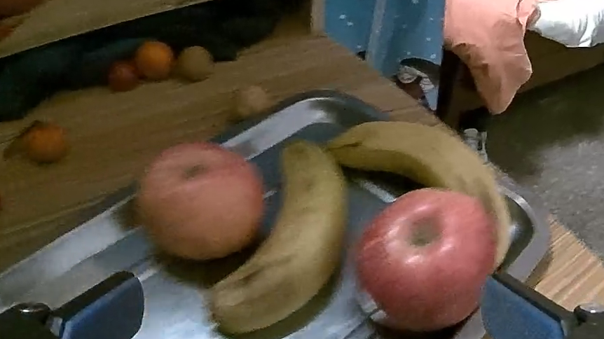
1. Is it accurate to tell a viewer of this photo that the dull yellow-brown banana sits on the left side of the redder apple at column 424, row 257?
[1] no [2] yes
[2]
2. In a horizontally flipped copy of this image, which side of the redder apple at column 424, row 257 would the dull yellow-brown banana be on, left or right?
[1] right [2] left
[1]
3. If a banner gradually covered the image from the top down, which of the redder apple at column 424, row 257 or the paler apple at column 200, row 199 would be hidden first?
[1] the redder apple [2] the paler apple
[2]
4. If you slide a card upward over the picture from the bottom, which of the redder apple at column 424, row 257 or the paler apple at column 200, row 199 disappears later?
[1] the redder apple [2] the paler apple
[2]
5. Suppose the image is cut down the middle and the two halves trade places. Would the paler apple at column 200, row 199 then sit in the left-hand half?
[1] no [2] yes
[1]
